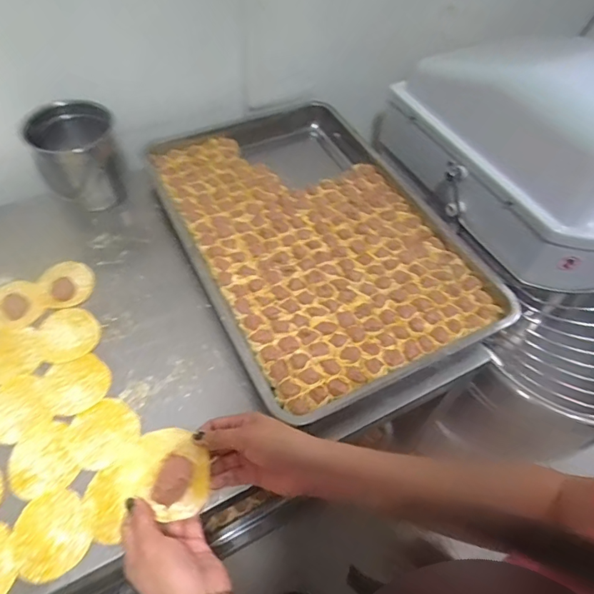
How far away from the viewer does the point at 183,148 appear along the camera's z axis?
2.744 feet

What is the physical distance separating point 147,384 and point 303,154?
1.898 feet

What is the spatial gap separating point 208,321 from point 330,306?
17.8 centimetres

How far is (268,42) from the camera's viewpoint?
1.276 metres

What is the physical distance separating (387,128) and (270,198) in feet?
1.203

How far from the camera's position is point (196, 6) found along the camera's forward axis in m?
0.770

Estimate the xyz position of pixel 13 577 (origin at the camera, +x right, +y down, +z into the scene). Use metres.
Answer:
(-0.289, 0.286, 0.464)

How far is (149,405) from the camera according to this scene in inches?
22.87

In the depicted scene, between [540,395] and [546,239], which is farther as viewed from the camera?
[540,395]

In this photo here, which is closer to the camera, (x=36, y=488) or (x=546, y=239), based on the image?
(x=36, y=488)

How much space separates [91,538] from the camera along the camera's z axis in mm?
490

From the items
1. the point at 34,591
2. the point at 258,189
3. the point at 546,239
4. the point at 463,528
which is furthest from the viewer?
the point at 258,189

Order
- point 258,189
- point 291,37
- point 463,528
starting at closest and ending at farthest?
point 463,528 < point 258,189 < point 291,37

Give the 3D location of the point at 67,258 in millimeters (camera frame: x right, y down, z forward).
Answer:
(-366, -61, 729)

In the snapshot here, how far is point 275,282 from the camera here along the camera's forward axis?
671 mm

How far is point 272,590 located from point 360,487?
105.1 cm

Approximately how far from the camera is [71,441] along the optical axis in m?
0.549

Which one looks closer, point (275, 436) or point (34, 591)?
point (275, 436)

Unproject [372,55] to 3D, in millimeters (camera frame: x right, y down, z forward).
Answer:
(173, -555, 1048)

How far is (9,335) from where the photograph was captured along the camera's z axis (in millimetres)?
626

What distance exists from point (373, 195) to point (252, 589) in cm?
109.3

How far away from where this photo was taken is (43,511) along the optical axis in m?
0.502

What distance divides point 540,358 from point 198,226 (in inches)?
24.42
